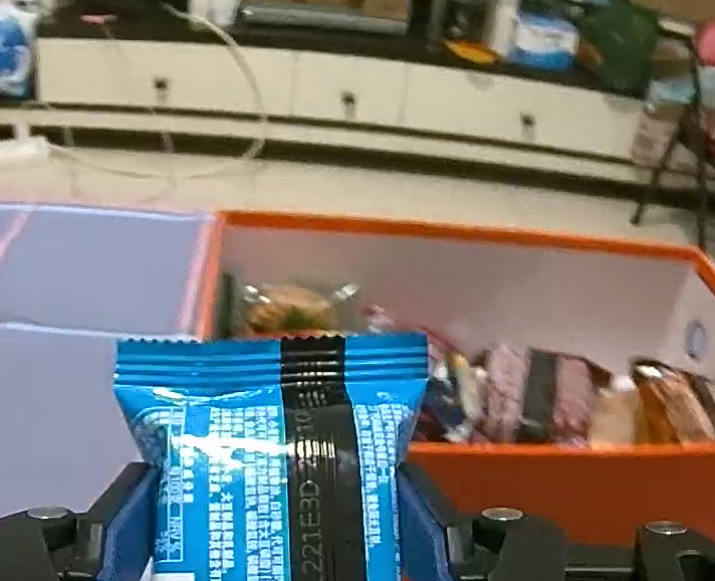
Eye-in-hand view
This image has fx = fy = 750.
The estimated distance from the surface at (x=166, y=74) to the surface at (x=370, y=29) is 0.45 m.
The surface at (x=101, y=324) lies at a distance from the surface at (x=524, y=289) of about 0.25 m.
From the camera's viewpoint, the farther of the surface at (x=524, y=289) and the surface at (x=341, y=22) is the surface at (x=341, y=22).
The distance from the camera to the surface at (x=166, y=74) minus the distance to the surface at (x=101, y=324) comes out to 1.06 m.
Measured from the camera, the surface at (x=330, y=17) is 1.55 m away.
